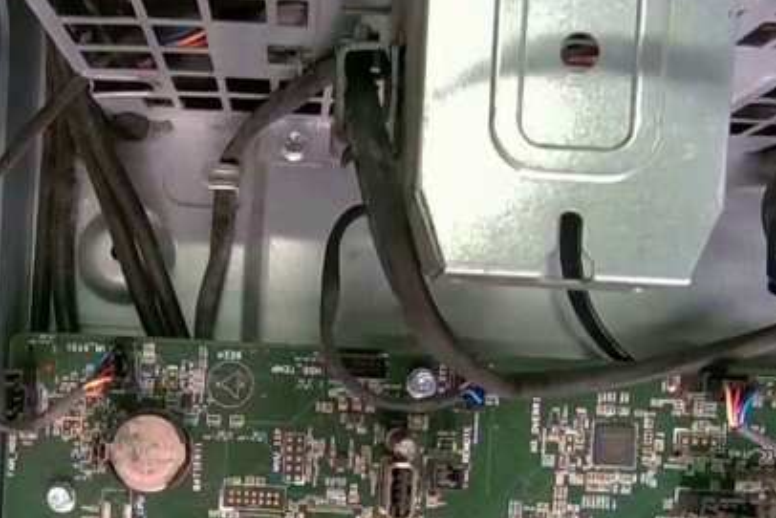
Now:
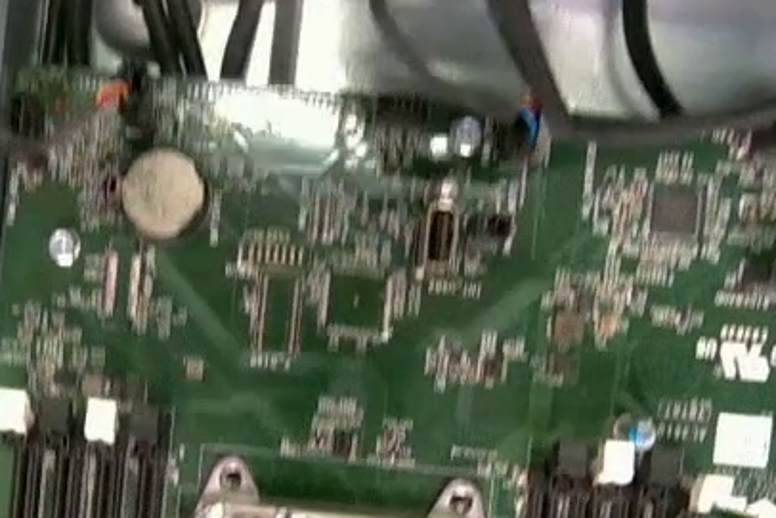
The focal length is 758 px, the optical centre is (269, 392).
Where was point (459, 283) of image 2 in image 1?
out of view
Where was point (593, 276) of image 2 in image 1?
[543, 504]
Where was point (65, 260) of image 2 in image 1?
[63, 509]
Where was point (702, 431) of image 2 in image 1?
out of view
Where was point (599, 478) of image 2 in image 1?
out of view
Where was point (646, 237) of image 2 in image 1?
[590, 468]
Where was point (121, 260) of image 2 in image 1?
[113, 508]
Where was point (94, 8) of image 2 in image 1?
[76, 258]
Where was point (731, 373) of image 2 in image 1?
out of view
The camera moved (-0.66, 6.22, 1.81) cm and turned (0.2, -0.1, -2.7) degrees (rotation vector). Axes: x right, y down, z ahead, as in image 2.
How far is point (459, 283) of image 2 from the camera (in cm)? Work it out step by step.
Match in image 1: out of view, so can't triangulate
Depth ~ 18.3 cm
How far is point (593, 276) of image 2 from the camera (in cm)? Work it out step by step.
Match in image 1: (543, 504)
Lens distortion: small
With the camera's turn undone = (543, 504) rotated by (-0.2, 0.1, 2.7) degrees = (539, 520)
Disparity in y = 520 - 276 = 244 px
Pixels from centre = 520 - 392 = 128 px
Depth = (focal length * move down - pixels from centre * move ahead) / disparity = (758 * 6.22 - 128 * 1.81) / 244 = (4714.76 - 231.68) / 244 = 4483.08 / 244 = 18.4 cm
